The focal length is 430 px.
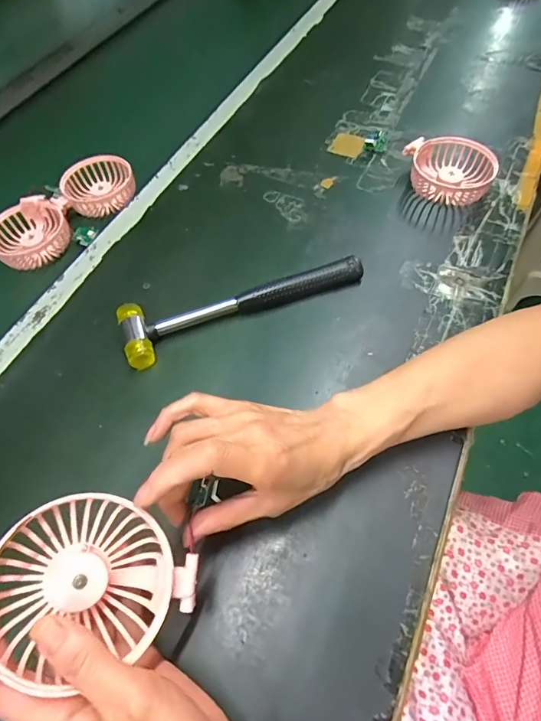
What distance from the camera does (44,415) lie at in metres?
0.380

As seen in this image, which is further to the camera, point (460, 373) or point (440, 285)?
point (440, 285)

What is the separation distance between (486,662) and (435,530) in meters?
0.141

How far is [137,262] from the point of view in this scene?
1.511 ft

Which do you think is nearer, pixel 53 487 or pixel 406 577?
pixel 406 577

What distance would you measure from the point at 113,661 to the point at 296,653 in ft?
0.429

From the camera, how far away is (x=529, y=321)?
1.115ft

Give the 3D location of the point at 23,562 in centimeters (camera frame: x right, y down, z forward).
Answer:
(-13.3, 10.8, 23.3)

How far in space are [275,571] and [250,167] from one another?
45.7 cm

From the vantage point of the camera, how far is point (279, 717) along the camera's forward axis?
26.6 centimetres

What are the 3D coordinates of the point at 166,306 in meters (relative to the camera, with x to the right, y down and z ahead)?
(-0.106, -0.055, 0.440)

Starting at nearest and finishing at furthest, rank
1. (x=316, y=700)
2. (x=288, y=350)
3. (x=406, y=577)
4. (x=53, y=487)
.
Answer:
(x=316, y=700) < (x=406, y=577) < (x=53, y=487) < (x=288, y=350)

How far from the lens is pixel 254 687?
0.273m

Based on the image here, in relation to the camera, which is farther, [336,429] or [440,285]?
[440,285]

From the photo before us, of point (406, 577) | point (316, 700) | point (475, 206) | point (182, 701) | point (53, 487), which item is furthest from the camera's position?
point (475, 206)

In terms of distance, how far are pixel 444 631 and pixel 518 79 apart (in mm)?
730

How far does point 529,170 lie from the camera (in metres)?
0.514

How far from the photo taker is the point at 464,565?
1.232ft

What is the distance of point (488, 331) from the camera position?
0.346 metres

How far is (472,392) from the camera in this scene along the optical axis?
1.063 ft

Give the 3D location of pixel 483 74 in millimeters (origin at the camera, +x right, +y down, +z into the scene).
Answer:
(314, -422, 634)

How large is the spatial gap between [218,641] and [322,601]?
0.242 feet

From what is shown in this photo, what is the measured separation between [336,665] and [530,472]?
941mm
